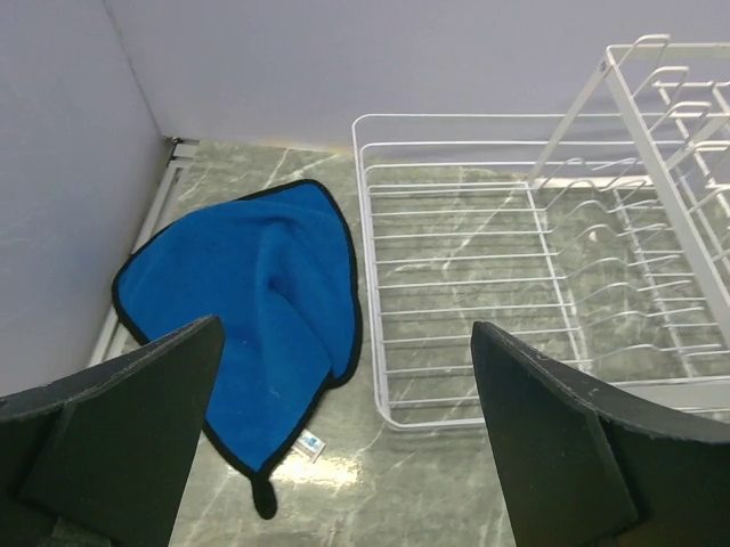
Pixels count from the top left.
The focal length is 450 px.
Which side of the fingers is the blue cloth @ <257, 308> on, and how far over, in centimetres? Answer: 9.7 centimetres to the left
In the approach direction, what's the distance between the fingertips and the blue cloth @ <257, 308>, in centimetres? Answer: 16.5 centimetres
